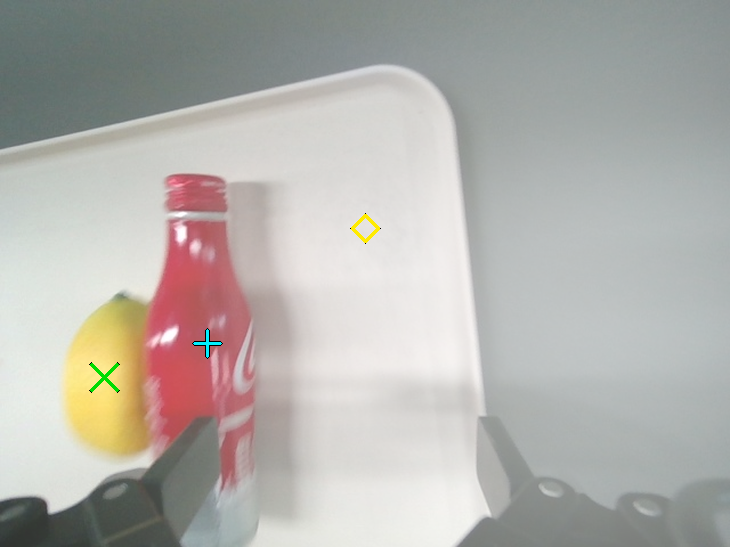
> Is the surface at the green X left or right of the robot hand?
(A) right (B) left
(B) left
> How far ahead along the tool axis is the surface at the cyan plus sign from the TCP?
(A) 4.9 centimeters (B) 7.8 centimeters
(A) 4.9 centimeters
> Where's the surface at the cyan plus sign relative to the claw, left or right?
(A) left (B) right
(A) left
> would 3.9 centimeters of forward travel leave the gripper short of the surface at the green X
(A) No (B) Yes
(B) Yes
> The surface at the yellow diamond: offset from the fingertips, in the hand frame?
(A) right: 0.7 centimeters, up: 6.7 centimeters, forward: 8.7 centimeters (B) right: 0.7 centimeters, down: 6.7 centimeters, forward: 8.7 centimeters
(A) right: 0.7 centimeters, up: 6.7 centimeters, forward: 8.7 centimeters
